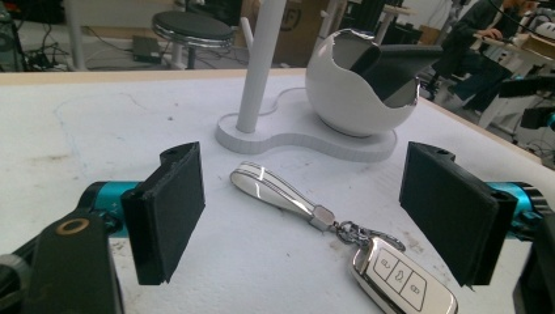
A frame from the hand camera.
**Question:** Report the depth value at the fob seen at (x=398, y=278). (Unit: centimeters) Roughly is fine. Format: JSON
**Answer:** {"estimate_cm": 18}

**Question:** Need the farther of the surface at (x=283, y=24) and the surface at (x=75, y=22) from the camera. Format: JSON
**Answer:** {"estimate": "surface at (x=283, y=24)"}

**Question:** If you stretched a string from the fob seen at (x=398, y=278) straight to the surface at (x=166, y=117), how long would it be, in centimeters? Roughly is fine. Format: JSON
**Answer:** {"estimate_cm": 25}

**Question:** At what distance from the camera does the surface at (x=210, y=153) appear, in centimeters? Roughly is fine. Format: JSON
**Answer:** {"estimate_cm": 26}

